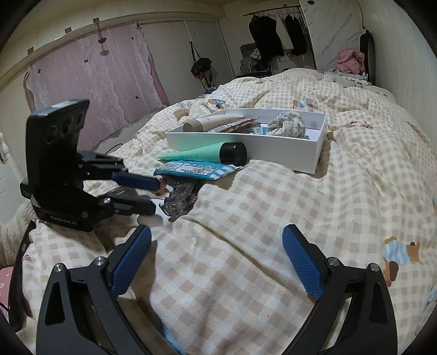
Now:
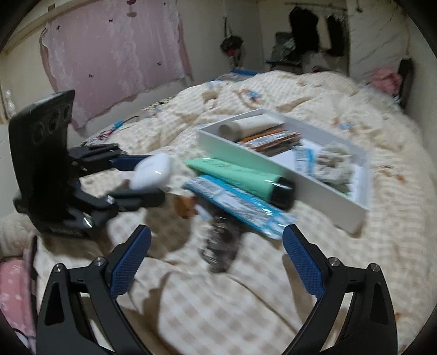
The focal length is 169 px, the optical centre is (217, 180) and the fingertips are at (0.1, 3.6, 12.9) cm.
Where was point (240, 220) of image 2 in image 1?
[192, 177]
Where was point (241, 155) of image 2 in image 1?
[199, 140]
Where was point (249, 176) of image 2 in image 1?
[204, 149]
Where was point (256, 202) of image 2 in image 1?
[208, 164]
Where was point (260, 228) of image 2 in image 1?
[207, 175]
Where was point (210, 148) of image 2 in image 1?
[177, 146]
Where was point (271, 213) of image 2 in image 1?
[220, 166]
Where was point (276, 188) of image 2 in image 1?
[224, 149]
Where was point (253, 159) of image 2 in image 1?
[208, 138]
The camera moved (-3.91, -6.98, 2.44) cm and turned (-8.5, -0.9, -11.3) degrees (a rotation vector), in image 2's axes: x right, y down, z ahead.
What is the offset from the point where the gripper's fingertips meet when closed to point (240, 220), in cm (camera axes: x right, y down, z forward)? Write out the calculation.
Match in image 1: (192, 177)
Lens distortion: small
Without the rotation = (192, 177) rotated by (8.5, 0.9, 11.3) degrees = (198, 147)
Parallax in y = 147 - 220 = -73 px
Pixels from centre = 147 - 180 = -33 px
Depth = (focal length × move down - pixels from centre × move ahead) / parallax = (169 × (-6.98) - (-33) × 2.44) / (-73) = (-1179.62 - (-80.52)) / (-73) = -1099.1 / (-73) = 15.1 cm
Right of the camera = (x - centre x) × depth / focal length = (240 - 217) × 15.1 / 169 = 2.1 cm
Down from the camera = (y - centre y) × depth / focal length = (220 - 180) × 15.1 / 169 = 3.6 cm
From the fingertips = (right, down, depth) - fingertips = (2.1, 3.6, 15.1) - (0.1, 3.6, 12.9) = (2.0, 0.0, 2.2) cm
Between the fingers? no
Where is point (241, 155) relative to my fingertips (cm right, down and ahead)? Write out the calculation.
Match in image 1: (199, 140)
Lens distortion: small
Without the rotation = (199, 140) rotated by (8.5, 0.9, 11.3) degrees = (212, 110)
Parallax in y = 110 - 155 = -45 px
Pixels from centre = 110 - 180 = -70 px
Depth = (focal length × move down - pixels from centre × move ahead) / parallax = (169 × (-6.98) - (-70) × 2.44) / (-45) = (-1179.62 - (-170.8)) / (-45) = -1008.82 / (-45) = 22.4 cm
Right of the camera = (x - centre x) × depth / focal length = (241 - 217) × 22.4 / 169 = 3.2 cm
Down from the camera = (y - centre y) × depth / focal length = (155 - 180) × 22.4 / 169 = -3.3 cm
From the fingertips = (right, down, depth) - fingertips = (3.2, -3.3, 22.4) - (0.1, 3.6, 12.9) = (3.1, -6.9, 9.5) cm
Between the fingers? no
